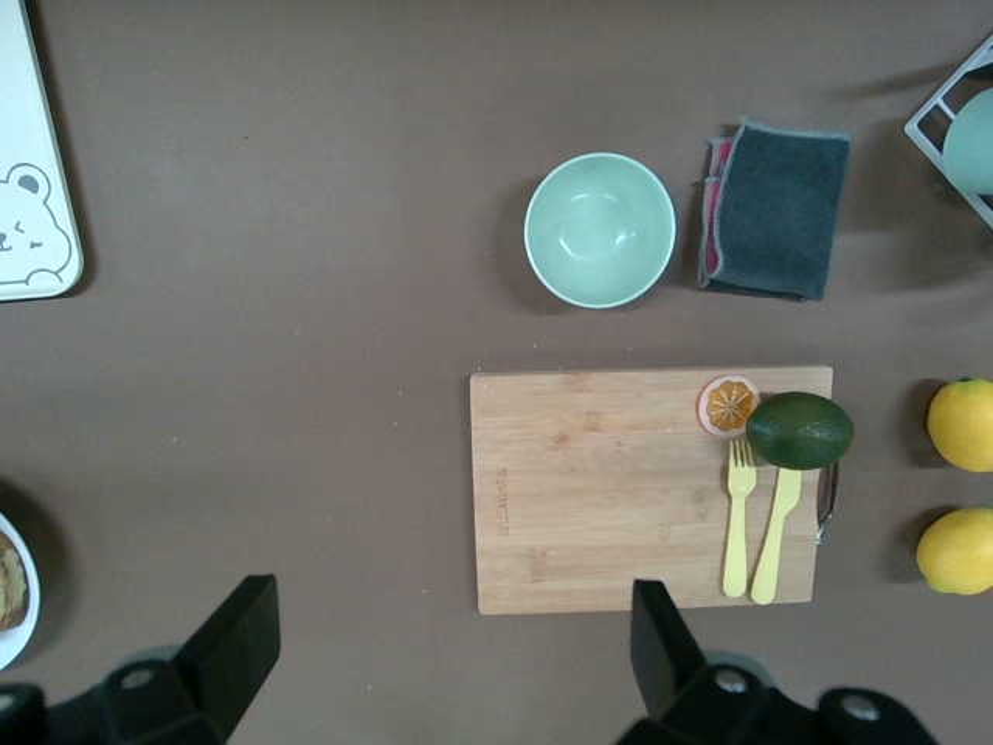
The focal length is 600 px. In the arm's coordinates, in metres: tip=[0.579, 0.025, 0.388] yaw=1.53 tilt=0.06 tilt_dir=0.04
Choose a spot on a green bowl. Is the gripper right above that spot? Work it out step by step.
Green bowl: at (601, 218)
Where the gripper would land: (482, 365)
Offset right in the image ≈ 0.104 m
Offset up in the image ≈ 0.128 m
Image right, in the arm's axes = (cos(yaw), sin(yaw)) = (cos(1.53), sin(1.53)) = (0.041, 0.999)
Image up, in the arm's axes = (-sin(yaw), cos(yaw)) = (-0.999, 0.041)
Move = offset right × image right + offset up × image up = 0.104 × (0.041, 0.999) + 0.128 × (-0.999, 0.041) = (-0.124, 0.109) m
Goal = tip + move = (0.579, 0.025) + (-0.124, 0.109) = (0.455, 0.134) m
Distance to move = √((-0.124)² + 0.109²) = 0.165 m
Lined up (within 0.02 m)? 0.165 ≥ 0.02, so no
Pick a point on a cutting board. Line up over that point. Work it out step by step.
Cutting board: at (601, 477)
Where the gripper would land: (482, 365)
Offset right in the image ≈ 0.108 m
Offset up in the image ≈ -0.106 m
Image right, in the arm's axes = (cos(yaw), sin(yaw)) = (cos(1.53), sin(1.53)) = (0.041, 0.999)
Image up, in the arm's axes = (-sin(yaw), cos(yaw)) = (-0.999, 0.041)
Move = offset right × image right + offset up × image up = 0.108 × (0.041, 0.999) + (-0.106) × (-0.999, 0.041) = (0.110, 0.104) m
Goal = tip + move = (0.579, 0.025) + (0.110, 0.104) = (0.689, 0.129) m
Distance to move = √(0.110² + 0.104²) = 0.151 m
Already lined up (within 0.02 m)? 0.151 ≥ 0.02, so no
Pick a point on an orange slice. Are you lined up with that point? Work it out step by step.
Orange slice: at (730, 399)
Where the gripper would land: (482, 365)
Offset right in the image ≈ 0.223 m
Offset up in the image ≈ -0.032 m
Image right, in the arm's axes = (cos(yaw), sin(yaw)) = (cos(1.53), sin(1.53)) = (0.041, 0.999)
Image up, in the arm's axes = (-sin(yaw), cos(yaw)) = (-0.999, 0.041)
Move = offset right × image right + offset up × image up = 0.223 × (0.041, 0.999) + (-0.032) × (-0.999, 0.041) = (0.041, 0.221) m
Goal = tip + move = (0.579, 0.025) + (0.041, 0.221) = (0.620, 0.246) m
Distance to move = √(0.041² + 0.221²) = 0.225 m
Lined up (within 0.02 m)? 0.225 ≥ 0.02, so no
